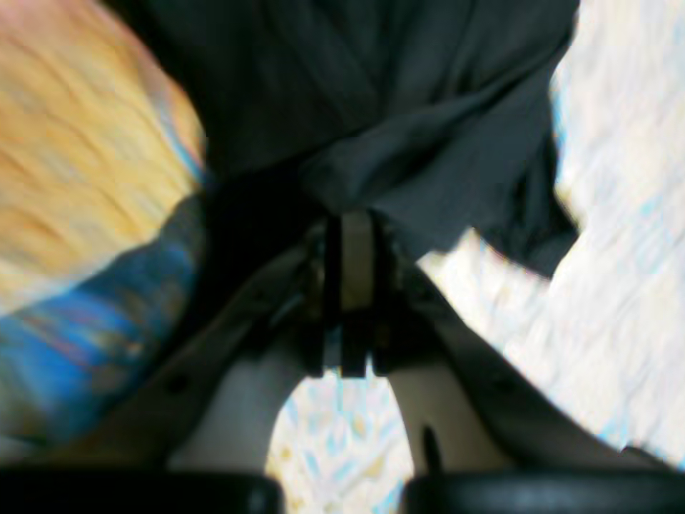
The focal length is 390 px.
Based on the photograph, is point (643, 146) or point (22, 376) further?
point (643, 146)

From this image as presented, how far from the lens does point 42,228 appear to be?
0.571ft

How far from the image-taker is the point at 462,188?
0.288 metres

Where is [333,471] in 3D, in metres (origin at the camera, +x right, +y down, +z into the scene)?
(-0.005, 0.137, 0.246)

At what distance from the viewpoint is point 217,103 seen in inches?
8.43

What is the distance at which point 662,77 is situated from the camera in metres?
0.505

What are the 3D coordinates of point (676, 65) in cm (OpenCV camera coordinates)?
(47.1, -27.0, 53.2)

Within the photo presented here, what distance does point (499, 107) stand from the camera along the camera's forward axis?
308 mm

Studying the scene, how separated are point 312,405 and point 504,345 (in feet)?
0.605

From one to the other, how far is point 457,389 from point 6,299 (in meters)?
0.194

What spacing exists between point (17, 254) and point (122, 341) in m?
0.058

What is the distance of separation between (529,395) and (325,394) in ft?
0.651

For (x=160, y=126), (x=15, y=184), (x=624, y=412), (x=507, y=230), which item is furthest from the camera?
(x=624, y=412)

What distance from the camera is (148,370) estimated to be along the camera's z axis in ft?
0.636

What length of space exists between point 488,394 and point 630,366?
0.512m

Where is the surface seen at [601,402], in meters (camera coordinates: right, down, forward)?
(0.283, 0.159, 0.413)

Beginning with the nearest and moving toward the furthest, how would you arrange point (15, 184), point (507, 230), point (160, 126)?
point (15, 184), point (160, 126), point (507, 230)

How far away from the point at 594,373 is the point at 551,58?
320 mm

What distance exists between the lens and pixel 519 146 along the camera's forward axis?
323 millimetres

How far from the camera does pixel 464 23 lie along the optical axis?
28.8 centimetres

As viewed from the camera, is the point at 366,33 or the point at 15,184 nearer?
the point at 15,184

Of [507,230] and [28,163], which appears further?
[507,230]

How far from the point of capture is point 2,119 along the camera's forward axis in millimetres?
167
